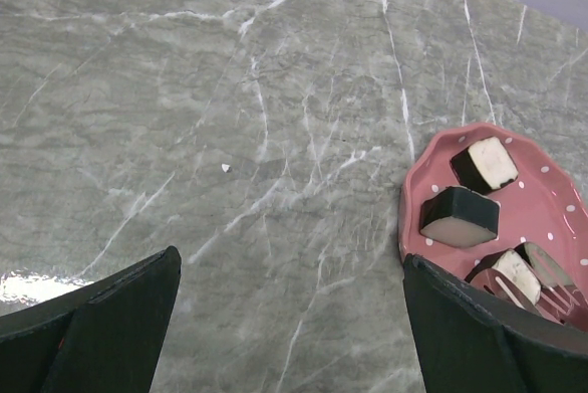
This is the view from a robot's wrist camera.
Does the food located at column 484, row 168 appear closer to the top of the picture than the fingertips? Yes.
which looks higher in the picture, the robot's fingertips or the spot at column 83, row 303 In the picture, the robot's fingertips appear higher than the spot at column 83, row 303.
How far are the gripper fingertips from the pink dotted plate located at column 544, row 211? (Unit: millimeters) Looks like 285 millimeters.
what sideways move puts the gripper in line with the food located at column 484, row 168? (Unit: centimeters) It comes to 14.0 centimeters right.
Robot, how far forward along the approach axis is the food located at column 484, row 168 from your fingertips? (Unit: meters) The food located at column 484, row 168 is 0.137 meters ahead.
